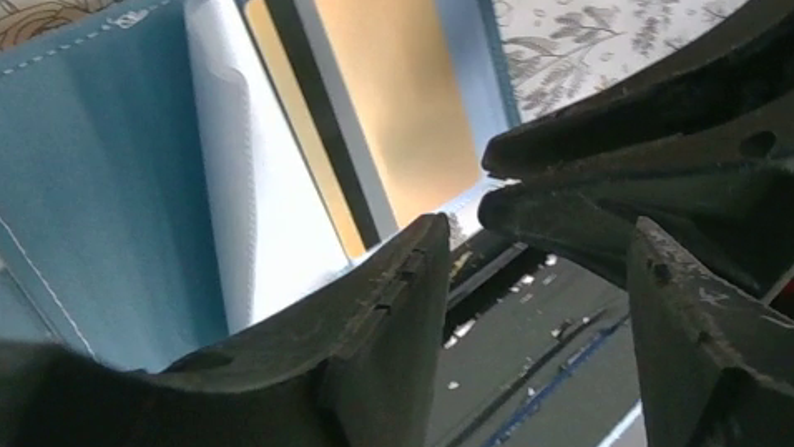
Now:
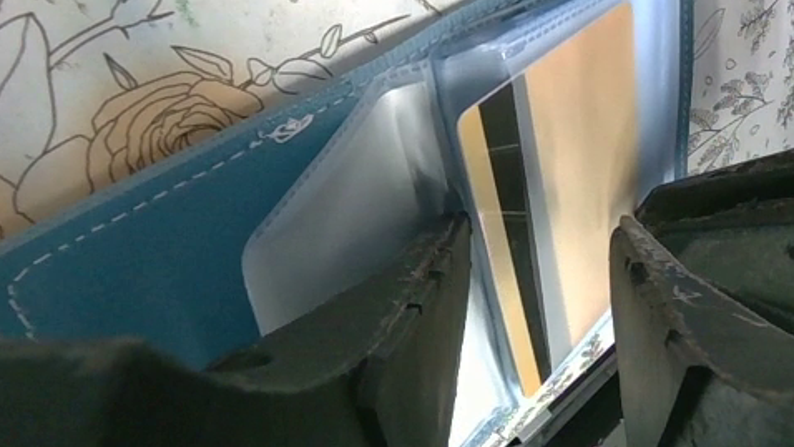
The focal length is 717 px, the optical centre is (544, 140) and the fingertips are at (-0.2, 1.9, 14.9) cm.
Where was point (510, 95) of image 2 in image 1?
out of view
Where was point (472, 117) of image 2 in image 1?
[257, 3]
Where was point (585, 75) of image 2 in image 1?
out of view
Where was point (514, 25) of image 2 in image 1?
out of view
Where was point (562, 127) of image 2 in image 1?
[351, 22]
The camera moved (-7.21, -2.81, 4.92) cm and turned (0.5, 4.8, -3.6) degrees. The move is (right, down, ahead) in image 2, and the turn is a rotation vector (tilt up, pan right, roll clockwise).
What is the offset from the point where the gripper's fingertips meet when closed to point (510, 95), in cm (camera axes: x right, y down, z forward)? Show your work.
Same point in image 1: out of view, so can't triangulate
Depth by eye ≈ 13.9 cm
Right of the camera = (x − centre x) × depth ÷ focal length = (510 − 544) × 13.9 ÷ 717 = -0.7 cm
Down from the camera = (y − centre y) × depth ÷ focal length = (95 − 140) × 13.9 ÷ 717 = -0.9 cm
Offset = (right, down, depth) − fingertips = (-0.7, -0.9, 13.9) − (-0.2, 1.9, 14.9) = (-0.5, -2.8, -1.0) cm
Between the fingers? no
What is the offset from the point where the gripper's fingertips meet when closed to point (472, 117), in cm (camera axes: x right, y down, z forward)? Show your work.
Same point in image 1: (257, 3)
Lens distortion: small
Corrected for the turn = (257, 3) rotated by (-0.5, -4.8, 3.6) degrees = (195, -16)
Parallax in x = 195 − 472 = -277 px
Pixels from centre = 195 − 544 = -349 px
Depth = (focal length × move right − pixels from centre × move ahead) ÷ parallax = (717 × (-7.21) − (-349) × 4.92) ÷ (-277) = (-5169.57 − (-1717.08)) ÷ (-277) = -3452.49 ÷ (-277) = 12.5 cm
Right of the camera = (x − centre x) × depth ÷ focal length = (472 − 544) × 12.5 ÷ 717 = -1.3 cm
Down from the camera = (y − centre y) × depth ÷ focal length = (117 − 140) × 12.5 ÷ 717 = -0.4 cm
Offset = (right, down, depth) − fingertips = (-1.3, -0.4, 12.5) − (-0.2, 1.9, 14.9) = (-1.1, -2.3, -2.4) cm
Between the fingers? no
